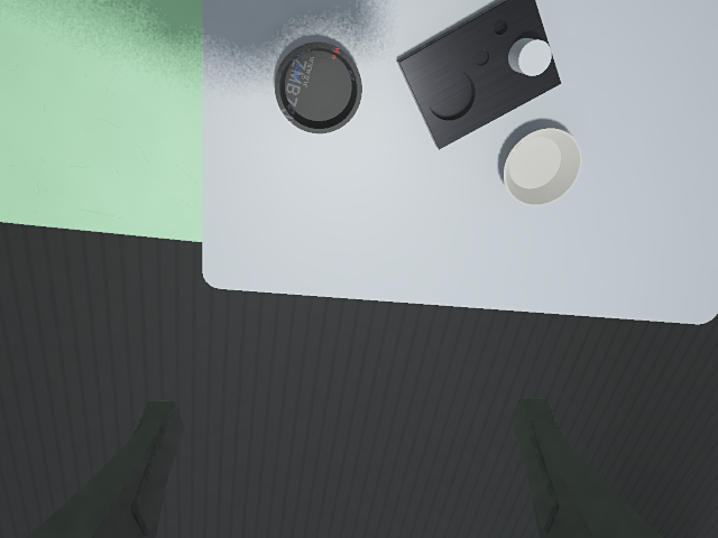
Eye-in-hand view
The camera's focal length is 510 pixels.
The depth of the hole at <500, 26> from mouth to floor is 8 millimetres.
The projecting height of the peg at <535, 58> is 21 millimetres.
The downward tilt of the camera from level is 62 deg.
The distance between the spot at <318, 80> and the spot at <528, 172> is 190 millimetres.
